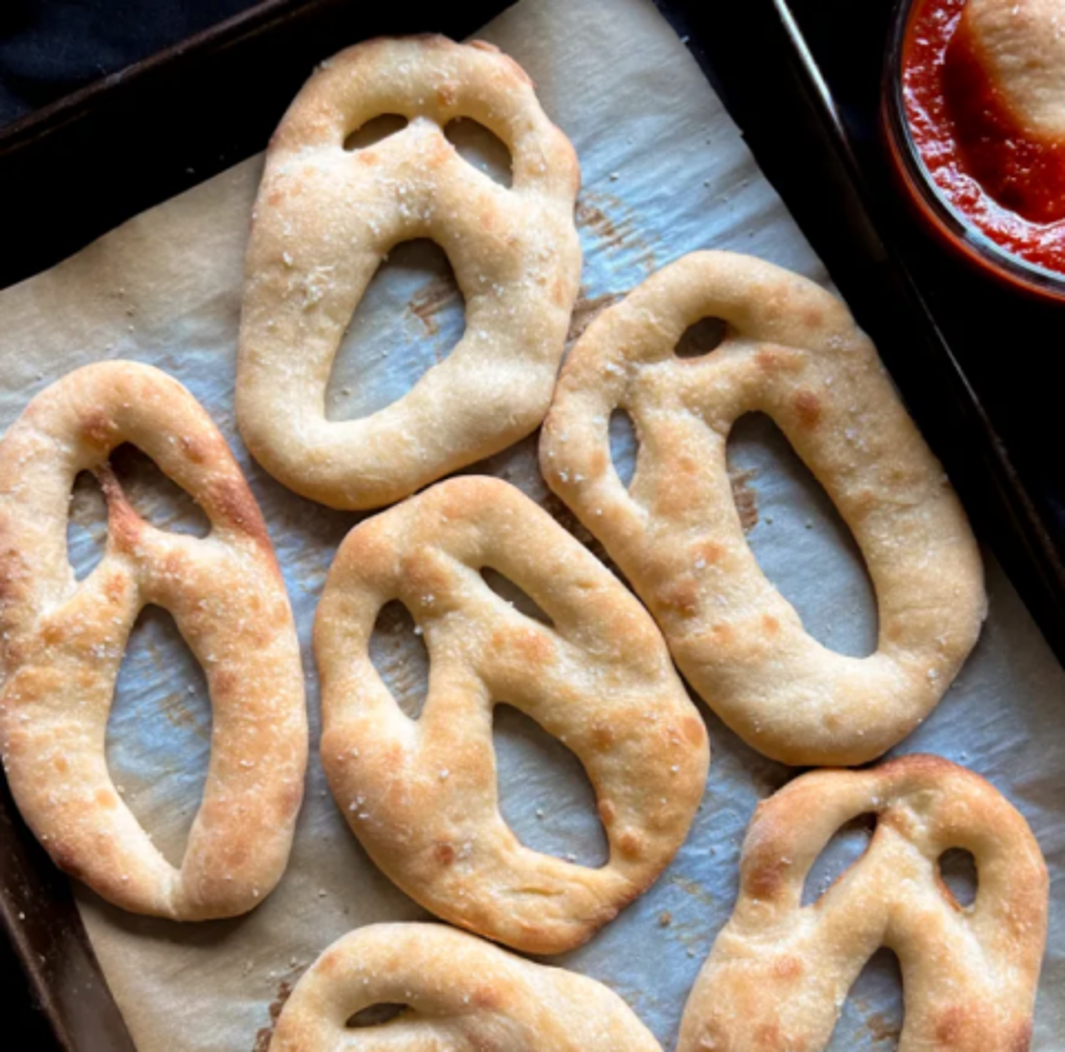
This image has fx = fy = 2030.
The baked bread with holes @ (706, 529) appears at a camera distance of 58 cm.
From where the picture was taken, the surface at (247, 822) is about 57 cm away.
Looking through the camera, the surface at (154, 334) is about 60 cm away.
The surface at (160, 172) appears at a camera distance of 60 cm.
